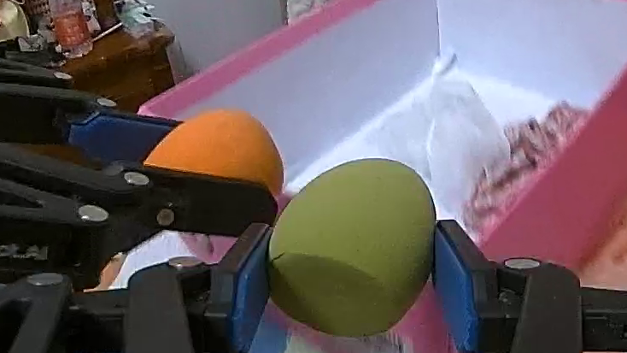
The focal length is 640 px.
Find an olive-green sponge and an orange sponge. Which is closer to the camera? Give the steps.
Olive-green sponge: at (353, 241), depth ≈ 12.9 cm
Orange sponge: at (225, 141), depth ≈ 20.0 cm
Compare the depths: 12.9 < 20.0
Answer: olive-green sponge
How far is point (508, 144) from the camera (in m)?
0.388
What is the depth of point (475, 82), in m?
0.528
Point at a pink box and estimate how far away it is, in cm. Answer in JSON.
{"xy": [529, 37], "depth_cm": 47.9}
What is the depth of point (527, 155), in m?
0.377
